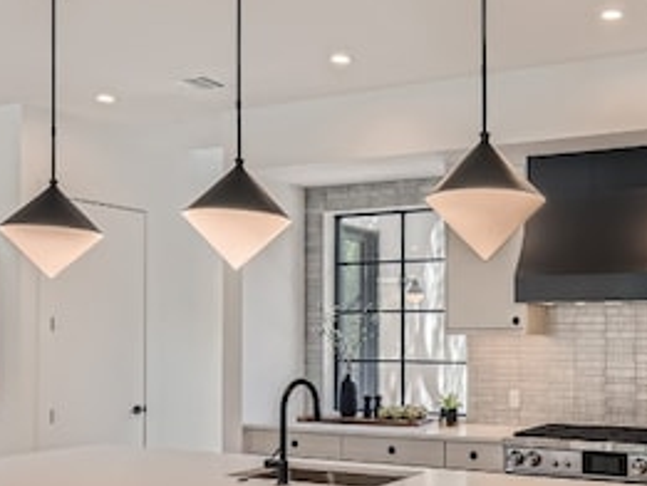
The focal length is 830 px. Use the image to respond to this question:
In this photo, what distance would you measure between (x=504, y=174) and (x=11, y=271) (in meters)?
4.10

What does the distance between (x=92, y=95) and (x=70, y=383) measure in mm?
1847

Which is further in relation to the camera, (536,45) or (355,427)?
(355,427)

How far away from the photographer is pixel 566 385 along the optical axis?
4815 mm

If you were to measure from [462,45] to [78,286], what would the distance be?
317 cm

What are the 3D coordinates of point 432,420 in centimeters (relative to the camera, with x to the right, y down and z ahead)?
(72, 117, 541)

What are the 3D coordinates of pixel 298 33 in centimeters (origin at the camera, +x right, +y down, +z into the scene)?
(-8, -98, 424)

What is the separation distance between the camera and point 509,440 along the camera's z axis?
14.0ft

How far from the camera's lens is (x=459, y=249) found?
4.86 meters

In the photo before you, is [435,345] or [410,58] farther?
[435,345]

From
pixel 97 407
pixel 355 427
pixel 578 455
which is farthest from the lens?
pixel 97 407

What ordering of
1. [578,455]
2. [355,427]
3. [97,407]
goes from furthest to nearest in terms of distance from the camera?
[97,407] > [355,427] > [578,455]

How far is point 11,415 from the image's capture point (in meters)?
5.75

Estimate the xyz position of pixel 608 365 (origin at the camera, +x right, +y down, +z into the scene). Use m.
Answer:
(1.67, 0.71, 4.67)

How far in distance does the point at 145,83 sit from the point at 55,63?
52cm

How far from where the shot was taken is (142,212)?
21.4 feet

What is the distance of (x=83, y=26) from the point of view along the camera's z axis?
174 inches

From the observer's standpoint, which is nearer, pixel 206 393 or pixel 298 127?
pixel 298 127

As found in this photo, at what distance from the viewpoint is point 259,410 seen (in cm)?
586

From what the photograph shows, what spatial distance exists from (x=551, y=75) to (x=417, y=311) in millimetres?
2123

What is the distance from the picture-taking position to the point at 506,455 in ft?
14.0

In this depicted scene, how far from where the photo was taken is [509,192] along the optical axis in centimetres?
254

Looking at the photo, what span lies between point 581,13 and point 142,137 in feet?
12.3
